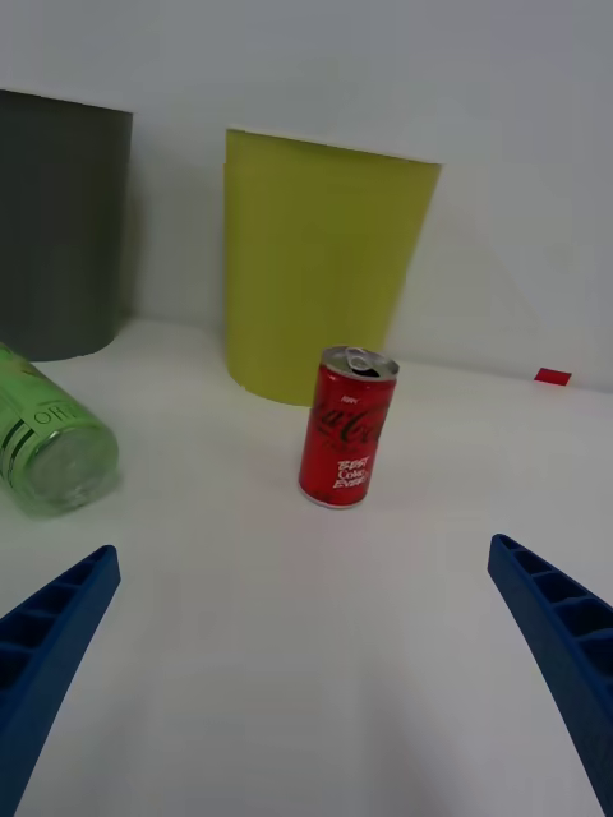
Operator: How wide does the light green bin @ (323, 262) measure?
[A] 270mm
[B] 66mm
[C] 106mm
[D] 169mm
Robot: [D]
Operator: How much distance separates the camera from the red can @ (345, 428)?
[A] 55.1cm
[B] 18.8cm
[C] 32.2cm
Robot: [C]
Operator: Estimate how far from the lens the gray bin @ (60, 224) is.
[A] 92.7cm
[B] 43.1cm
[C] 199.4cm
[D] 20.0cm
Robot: [B]
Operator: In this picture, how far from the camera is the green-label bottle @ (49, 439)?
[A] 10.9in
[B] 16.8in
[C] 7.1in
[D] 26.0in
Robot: [A]
